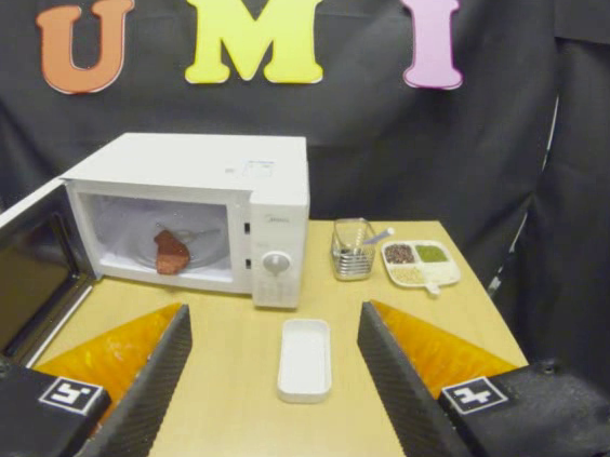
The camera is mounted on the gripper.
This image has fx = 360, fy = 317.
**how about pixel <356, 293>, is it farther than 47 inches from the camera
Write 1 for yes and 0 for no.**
0

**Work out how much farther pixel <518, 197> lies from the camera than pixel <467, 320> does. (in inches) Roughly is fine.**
16 inches.

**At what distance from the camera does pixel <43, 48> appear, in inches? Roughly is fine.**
26 inches.

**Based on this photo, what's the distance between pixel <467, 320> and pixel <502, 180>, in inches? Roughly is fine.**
24 inches.

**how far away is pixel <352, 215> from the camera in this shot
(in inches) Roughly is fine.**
40 inches.

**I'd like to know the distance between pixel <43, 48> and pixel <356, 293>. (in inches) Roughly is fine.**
43 inches.

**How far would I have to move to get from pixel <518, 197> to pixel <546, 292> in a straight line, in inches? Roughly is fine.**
15 inches.

